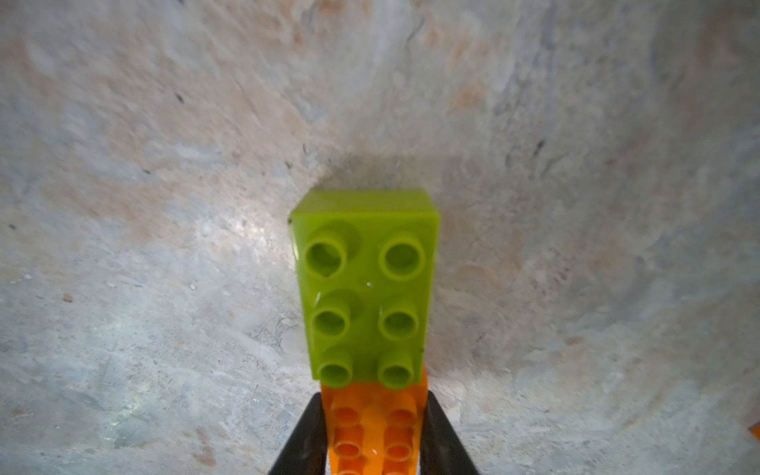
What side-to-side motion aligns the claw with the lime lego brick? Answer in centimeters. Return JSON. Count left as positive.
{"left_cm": 0.6}
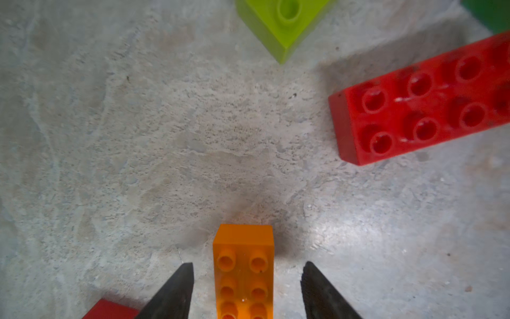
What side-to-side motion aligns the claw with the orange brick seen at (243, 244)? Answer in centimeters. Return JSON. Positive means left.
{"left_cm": 0.2}
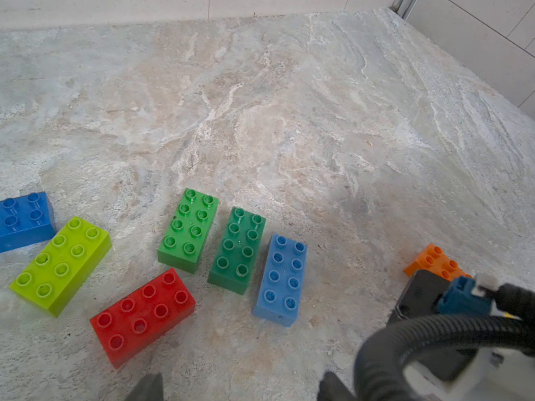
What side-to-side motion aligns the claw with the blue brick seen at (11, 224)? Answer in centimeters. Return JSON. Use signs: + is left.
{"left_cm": 16.5}
